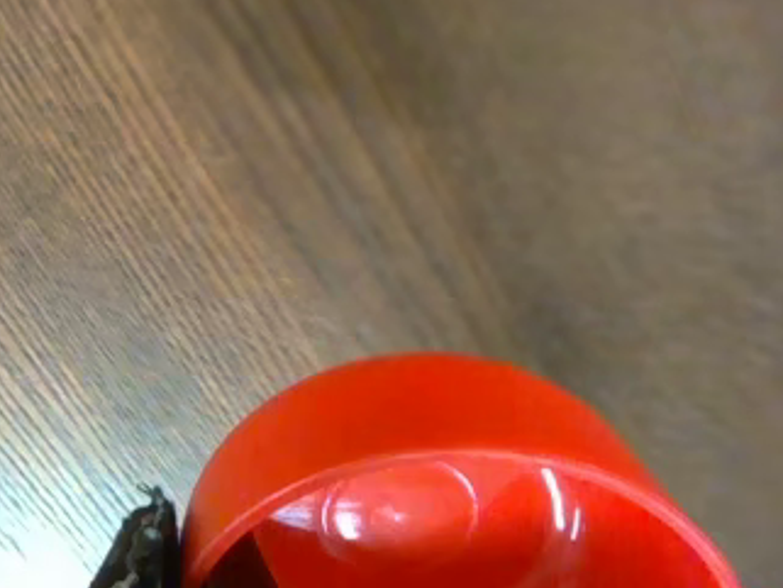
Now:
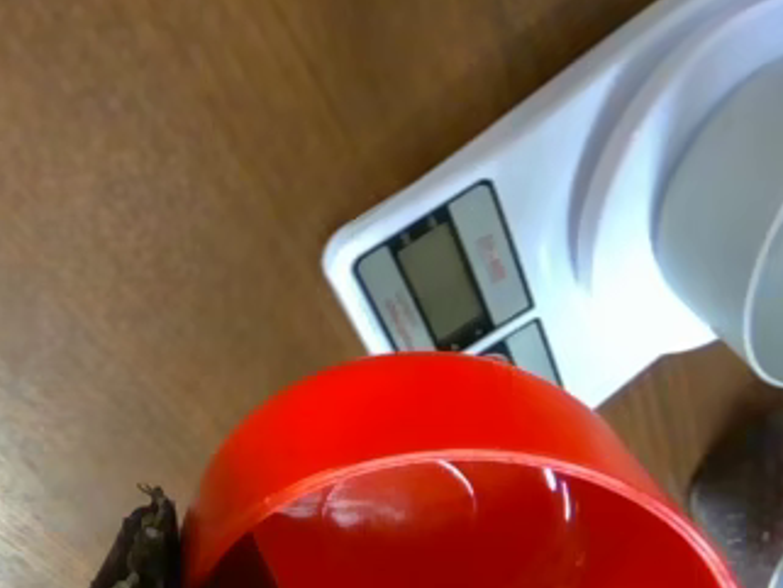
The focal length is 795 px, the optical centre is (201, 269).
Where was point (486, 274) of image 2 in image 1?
out of view
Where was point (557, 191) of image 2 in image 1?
out of view
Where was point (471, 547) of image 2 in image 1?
moved
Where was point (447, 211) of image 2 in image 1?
out of view
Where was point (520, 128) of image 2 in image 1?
out of view
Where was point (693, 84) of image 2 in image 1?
out of view
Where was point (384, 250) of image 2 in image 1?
out of view
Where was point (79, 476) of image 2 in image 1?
out of view
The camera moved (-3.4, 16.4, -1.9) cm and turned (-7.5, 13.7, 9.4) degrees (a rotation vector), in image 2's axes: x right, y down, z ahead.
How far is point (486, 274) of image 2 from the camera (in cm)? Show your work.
In image 1: out of view, so can't triangulate
Depth by eye: about 28.7 cm
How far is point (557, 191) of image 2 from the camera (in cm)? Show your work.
In image 1: out of view, so can't triangulate
Depth by eye: about 27.9 cm
